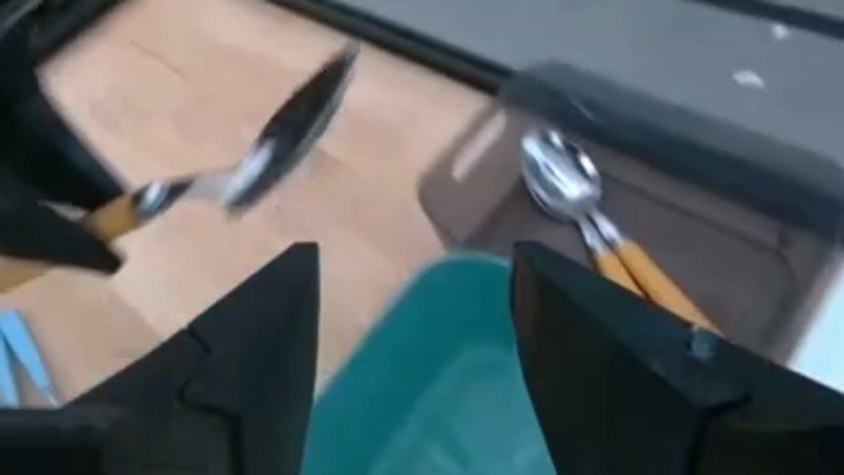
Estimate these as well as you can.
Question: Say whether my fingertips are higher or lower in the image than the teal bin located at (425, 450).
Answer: higher

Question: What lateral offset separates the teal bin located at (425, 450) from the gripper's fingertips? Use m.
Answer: 0.03 m to the right

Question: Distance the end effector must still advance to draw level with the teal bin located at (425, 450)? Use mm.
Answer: 205 mm

